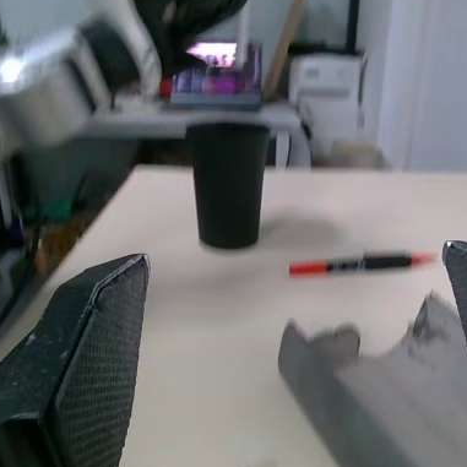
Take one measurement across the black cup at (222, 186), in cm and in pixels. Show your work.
Actual size ≈ 6.1 cm
Edge pixels: (195, 186), (261, 186)
Size in the image = 261 - 195 = 66 px
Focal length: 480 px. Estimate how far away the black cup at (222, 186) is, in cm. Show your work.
Distance from the camera = focal length * actual size / size in the image = 480 * 6.1 / 66 = 44.4 cm
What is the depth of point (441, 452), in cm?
23.2
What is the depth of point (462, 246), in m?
0.091
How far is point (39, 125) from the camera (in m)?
0.290
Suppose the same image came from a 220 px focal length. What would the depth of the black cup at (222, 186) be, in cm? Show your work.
Distance from the camera = focal length * actual size / size in the image = 220 * 6.1 / 66 = 20.3 cm
